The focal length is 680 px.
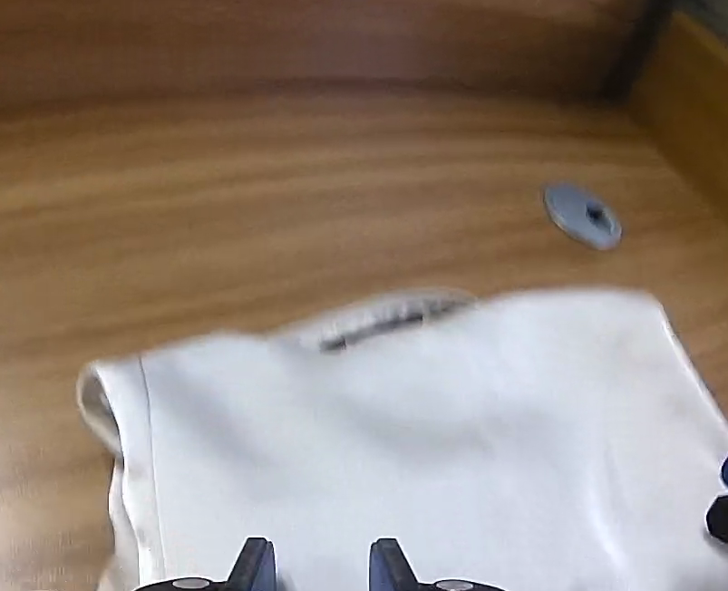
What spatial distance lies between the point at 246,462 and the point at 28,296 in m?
0.148

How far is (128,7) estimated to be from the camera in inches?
14.41

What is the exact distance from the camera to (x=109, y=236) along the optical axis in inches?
12.51

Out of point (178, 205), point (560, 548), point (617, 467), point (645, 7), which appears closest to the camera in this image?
point (560, 548)

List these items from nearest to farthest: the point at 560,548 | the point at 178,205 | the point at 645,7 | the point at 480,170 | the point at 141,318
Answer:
1. the point at 560,548
2. the point at 141,318
3. the point at 178,205
4. the point at 480,170
5. the point at 645,7

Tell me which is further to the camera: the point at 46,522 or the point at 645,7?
the point at 645,7

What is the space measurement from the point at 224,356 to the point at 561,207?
0.292 metres

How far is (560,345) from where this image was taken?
0.286 meters

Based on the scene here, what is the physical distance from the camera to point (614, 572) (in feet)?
0.631

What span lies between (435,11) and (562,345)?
297mm

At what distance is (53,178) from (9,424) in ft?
0.512

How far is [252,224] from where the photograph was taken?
1.152 ft

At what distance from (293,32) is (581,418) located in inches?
12.43

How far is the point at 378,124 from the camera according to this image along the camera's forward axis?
455 mm

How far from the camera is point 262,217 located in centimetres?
35.7

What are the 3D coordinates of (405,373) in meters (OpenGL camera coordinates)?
(0.016, -0.029, -0.257)

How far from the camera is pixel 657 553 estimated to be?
200 mm

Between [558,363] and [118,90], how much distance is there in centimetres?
31.3

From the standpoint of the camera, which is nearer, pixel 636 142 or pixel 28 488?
pixel 28 488

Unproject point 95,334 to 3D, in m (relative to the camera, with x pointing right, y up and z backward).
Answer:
(-0.115, -0.015, -0.276)

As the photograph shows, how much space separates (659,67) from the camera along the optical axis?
0.562 meters

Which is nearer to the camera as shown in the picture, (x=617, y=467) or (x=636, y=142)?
(x=617, y=467)

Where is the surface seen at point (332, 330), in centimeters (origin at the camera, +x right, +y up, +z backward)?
(-1.4, -1.5, -29.5)
